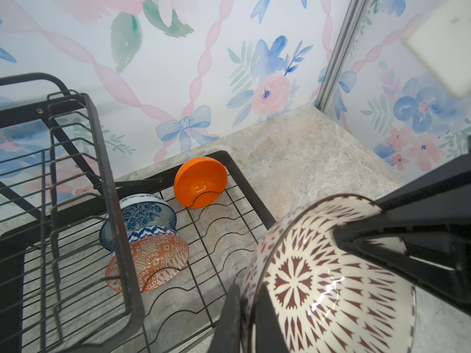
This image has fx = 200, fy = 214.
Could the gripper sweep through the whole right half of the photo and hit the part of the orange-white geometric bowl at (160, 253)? no
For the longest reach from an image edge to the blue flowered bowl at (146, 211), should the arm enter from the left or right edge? right
